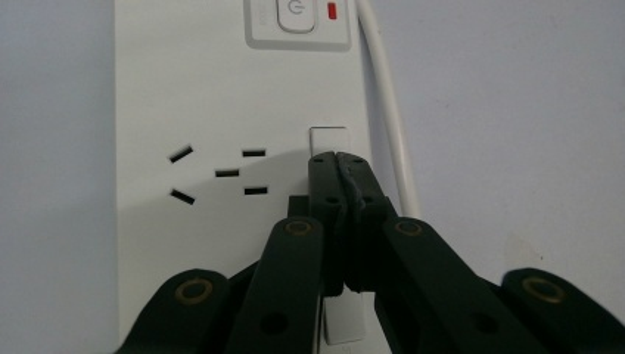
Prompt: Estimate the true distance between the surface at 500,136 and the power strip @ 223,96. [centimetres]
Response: 13.4 centimetres

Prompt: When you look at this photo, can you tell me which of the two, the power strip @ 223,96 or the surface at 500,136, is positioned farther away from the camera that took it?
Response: The surface at 500,136

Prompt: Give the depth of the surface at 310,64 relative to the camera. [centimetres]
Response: 11.6 centimetres

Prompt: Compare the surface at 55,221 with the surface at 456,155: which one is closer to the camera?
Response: The surface at 55,221

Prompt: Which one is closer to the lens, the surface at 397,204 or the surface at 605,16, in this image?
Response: The surface at 397,204

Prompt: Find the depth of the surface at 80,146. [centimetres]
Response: 11.9 centimetres

